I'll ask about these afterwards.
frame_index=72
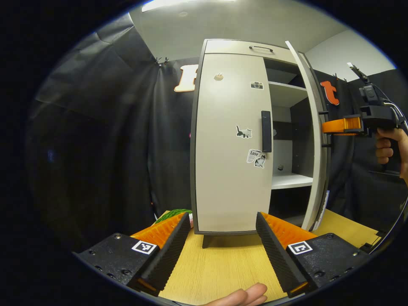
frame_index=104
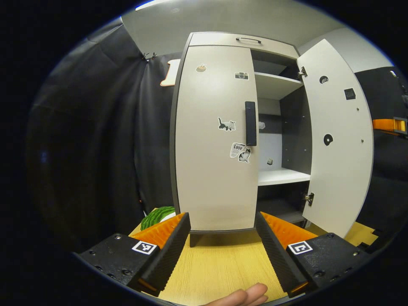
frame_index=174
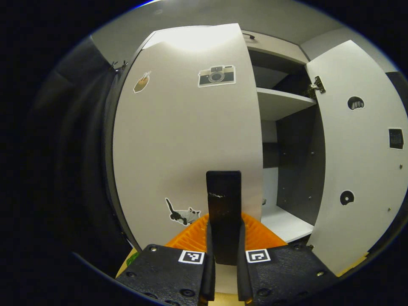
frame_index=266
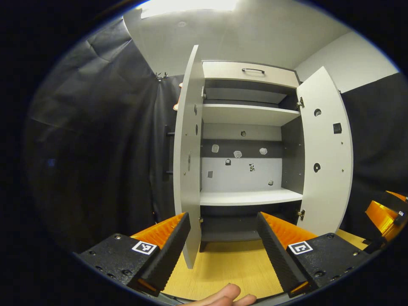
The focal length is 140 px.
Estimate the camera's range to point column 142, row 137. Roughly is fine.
86 cm
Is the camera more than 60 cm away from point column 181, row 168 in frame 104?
no
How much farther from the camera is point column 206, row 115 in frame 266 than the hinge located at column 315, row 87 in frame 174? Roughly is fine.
42 cm
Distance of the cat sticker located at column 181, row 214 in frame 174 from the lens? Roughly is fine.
17 cm
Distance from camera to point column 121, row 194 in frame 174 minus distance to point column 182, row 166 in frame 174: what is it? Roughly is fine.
4 cm
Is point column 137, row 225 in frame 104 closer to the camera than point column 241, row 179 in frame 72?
no
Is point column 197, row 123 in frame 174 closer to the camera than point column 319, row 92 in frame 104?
yes
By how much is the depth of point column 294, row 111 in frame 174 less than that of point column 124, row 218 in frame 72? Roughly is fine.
22 cm
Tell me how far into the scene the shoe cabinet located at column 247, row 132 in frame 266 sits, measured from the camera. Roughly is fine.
77 cm
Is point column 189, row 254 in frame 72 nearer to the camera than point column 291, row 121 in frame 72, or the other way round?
point column 189, row 254 in frame 72
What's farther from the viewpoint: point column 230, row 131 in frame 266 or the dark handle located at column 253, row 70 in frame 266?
point column 230, row 131 in frame 266
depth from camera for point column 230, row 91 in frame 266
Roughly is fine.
66 cm
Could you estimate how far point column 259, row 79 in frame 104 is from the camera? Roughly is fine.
43 cm
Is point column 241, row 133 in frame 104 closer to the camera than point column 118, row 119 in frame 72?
yes
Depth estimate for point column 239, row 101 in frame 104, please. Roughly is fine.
37 cm
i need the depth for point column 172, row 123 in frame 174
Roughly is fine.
17 cm
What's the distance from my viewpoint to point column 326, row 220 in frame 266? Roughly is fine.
27 cm
